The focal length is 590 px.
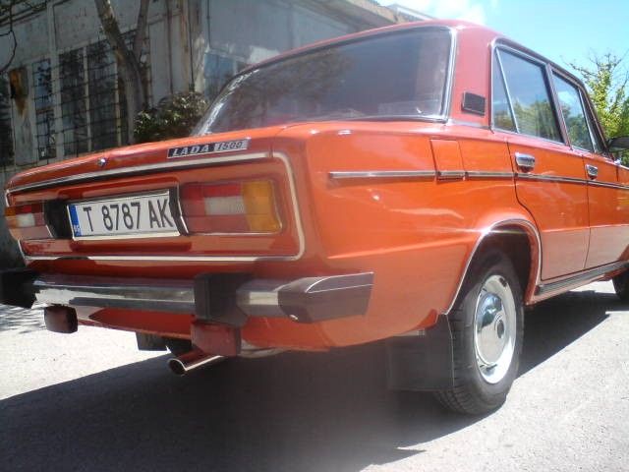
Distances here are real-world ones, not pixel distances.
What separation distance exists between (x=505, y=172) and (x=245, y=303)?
1.40 meters

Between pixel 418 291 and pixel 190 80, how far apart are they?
7652mm

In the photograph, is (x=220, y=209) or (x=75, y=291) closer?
(x=220, y=209)

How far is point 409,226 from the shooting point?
2.07 metres

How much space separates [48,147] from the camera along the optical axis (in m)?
11.3

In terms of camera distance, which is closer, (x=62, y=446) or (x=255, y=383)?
(x=62, y=446)

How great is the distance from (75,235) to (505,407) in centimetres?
208

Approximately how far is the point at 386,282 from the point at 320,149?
0.50 meters

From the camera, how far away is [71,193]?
8.07 ft

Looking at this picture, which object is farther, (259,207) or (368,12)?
(368,12)

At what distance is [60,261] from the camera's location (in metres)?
2.63

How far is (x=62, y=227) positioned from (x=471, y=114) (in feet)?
6.02

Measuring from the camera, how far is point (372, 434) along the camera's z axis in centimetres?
251

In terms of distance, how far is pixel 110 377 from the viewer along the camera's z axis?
11.9ft

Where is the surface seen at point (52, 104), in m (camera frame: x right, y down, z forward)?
(-4.90, -2.45, 11.06)

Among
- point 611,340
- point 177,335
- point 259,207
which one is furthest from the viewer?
point 611,340

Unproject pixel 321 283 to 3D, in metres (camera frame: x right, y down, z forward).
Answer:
(0.02, 0.14, 1.77)

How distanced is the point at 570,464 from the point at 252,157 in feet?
5.23

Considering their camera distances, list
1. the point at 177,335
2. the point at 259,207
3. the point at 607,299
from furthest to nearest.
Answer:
the point at 607,299 > the point at 177,335 > the point at 259,207

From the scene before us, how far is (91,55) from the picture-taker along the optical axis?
33.7 feet

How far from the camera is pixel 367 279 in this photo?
189cm

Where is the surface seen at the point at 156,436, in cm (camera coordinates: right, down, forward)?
(-69, 88, 261)

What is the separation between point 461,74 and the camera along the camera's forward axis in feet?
8.41
